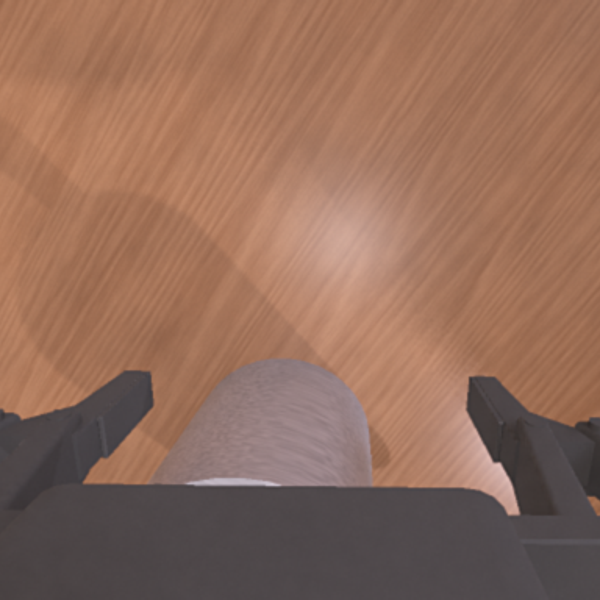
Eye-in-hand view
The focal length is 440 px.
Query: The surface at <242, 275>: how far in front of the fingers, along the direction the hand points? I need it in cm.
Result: around 6.0 cm
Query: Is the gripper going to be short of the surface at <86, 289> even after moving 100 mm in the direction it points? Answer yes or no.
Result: no
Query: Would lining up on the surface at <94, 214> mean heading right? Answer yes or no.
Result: no
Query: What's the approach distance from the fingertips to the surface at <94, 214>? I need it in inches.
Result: around 2.4 in
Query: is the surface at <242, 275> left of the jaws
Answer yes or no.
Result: yes
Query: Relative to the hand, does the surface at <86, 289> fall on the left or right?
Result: left
